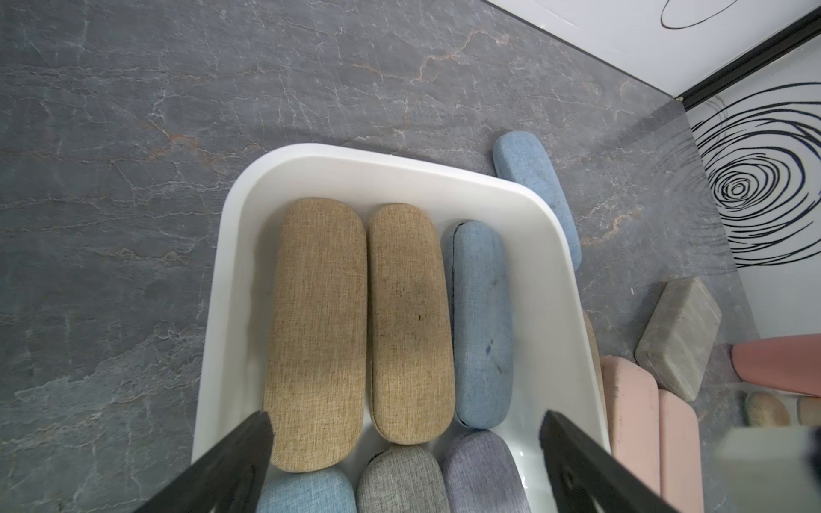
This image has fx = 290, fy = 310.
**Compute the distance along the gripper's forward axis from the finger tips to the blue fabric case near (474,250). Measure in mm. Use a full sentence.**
The along-axis distance from the fingertips to the blue fabric case near (474,250) works out to 159 mm.

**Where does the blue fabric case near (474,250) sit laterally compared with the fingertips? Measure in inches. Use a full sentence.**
The horizontal offset in the image from the tool tip to the blue fabric case near (474,250) is 2.2 in to the right.

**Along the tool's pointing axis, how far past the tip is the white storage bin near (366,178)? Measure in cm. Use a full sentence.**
Along the tool axis, the white storage bin near (366,178) sits beyond the tool tip by 13.6 cm.

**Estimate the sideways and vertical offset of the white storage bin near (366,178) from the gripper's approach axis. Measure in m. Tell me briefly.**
Shift 0.029 m to the left and 0.045 m up.

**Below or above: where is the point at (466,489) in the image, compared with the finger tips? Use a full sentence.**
In the image, the point at (466,489) is below the finger tips.

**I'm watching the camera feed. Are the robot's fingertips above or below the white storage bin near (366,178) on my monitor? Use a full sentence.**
The robot's fingertips appear below the white storage bin near (366,178) in the picture.

